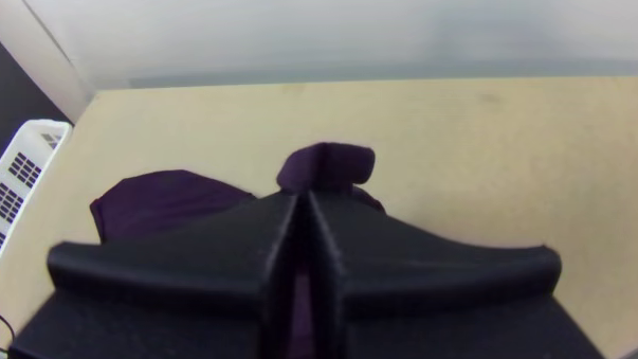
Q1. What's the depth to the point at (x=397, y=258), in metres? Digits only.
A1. 0.05

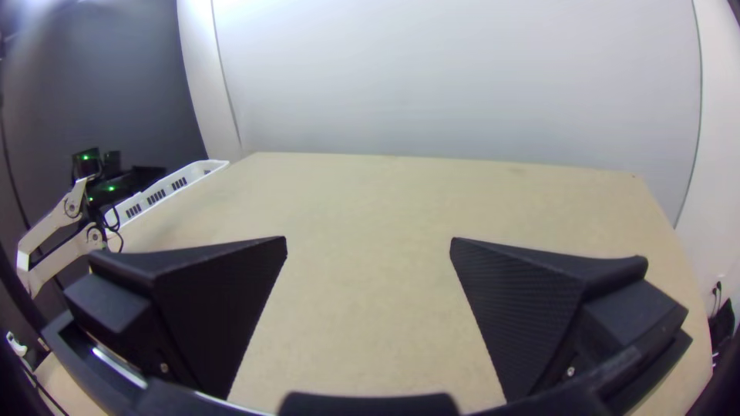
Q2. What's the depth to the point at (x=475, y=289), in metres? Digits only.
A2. 0.08

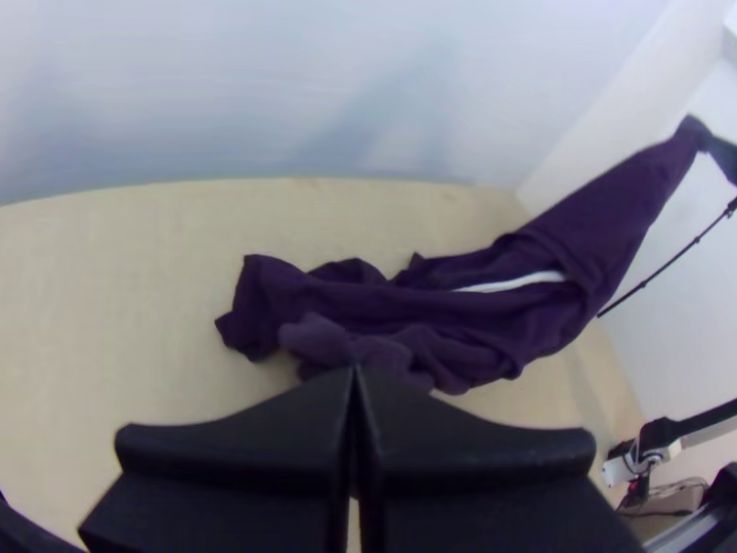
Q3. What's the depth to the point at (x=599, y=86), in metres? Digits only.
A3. 0.82

